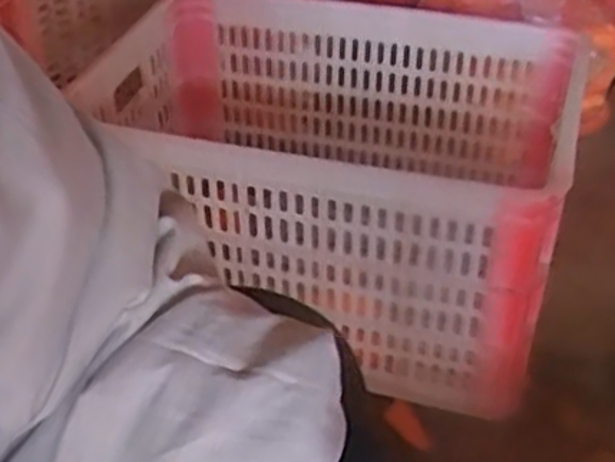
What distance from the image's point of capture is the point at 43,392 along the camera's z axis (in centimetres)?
26.3

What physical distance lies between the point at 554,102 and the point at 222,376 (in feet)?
2.946

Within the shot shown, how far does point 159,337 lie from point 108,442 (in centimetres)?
3.7

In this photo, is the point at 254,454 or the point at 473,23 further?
the point at 473,23

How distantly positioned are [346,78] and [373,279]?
370mm

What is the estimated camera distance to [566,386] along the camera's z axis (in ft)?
3.410

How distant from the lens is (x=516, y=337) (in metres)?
0.866

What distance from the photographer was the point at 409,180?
2.630 ft

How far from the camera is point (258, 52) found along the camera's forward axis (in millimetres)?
1145

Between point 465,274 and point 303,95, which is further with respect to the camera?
point 303,95

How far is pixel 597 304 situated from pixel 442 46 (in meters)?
0.379

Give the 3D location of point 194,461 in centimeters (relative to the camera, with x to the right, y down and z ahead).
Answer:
(-3.4, 6.9, 26.4)

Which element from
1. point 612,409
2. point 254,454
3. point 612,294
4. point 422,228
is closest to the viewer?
point 254,454

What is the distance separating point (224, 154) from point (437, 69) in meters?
0.379

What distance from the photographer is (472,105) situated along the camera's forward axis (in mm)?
1162

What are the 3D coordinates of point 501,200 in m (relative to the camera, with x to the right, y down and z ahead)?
(0.167, -0.026, 0.775)

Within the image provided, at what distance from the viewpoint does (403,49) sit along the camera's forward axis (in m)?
1.092

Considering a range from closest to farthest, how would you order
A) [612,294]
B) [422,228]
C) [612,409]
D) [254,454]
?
[254,454] < [422,228] < [612,409] < [612,294]

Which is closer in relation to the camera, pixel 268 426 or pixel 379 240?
pixel 268 426

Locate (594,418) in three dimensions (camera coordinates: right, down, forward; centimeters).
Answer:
(32.5, 21.3, 101.4)

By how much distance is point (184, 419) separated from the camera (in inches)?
10.61

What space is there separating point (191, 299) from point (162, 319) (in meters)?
0.013

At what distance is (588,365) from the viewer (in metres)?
1.011
